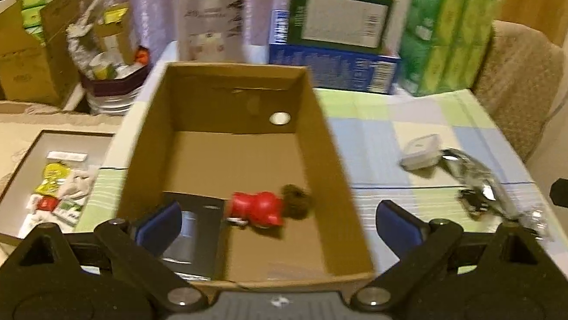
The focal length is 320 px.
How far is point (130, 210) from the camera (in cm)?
27.7
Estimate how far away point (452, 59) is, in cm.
67.8
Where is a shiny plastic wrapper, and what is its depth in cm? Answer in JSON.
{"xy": [474, 176], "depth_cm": 45.9}
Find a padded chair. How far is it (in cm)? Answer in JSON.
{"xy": [522, 84], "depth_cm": 81.5}
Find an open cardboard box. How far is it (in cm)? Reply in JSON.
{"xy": [340, 179], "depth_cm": 32.3}
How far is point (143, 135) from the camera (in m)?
0.336
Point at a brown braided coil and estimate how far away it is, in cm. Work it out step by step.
Position in the image: (297, 196)
Edge pixels: (296, 185), (296, 219)
Size in the image = 219 - 185 = 34 px
Real size ≈ 4.6 cm
Distance = focal length · real size / size in the image = 320 · 4.6 / 34 = 43.3 cm
